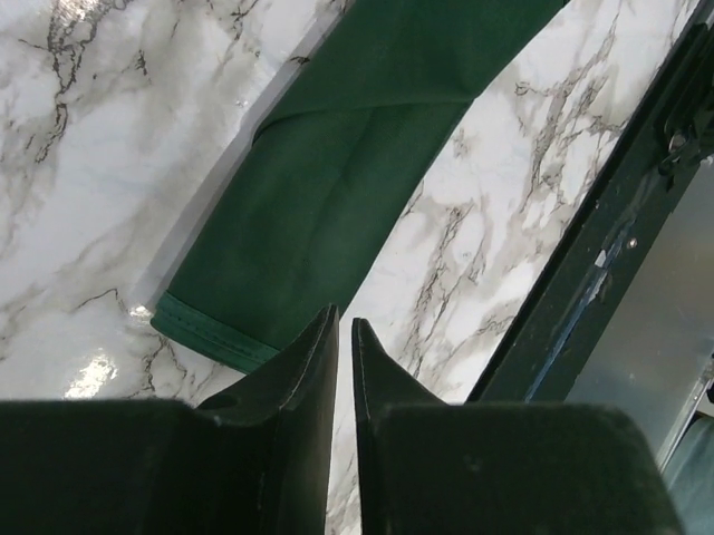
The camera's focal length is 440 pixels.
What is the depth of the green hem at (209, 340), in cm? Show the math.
Real size ~ 1.4 cm
Opposite edges: (203, 354), (220, 322)
Size in pixels = sqrt((220 - 203)**2 + (354 - 322)**2) = 36 px
Distance from the camera = focal length * real size / size in pixels = 440 * 1.4 / 36 = 17.1 cm
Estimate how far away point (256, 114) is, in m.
0.18
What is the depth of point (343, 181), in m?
0.19
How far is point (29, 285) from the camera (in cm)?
15.1
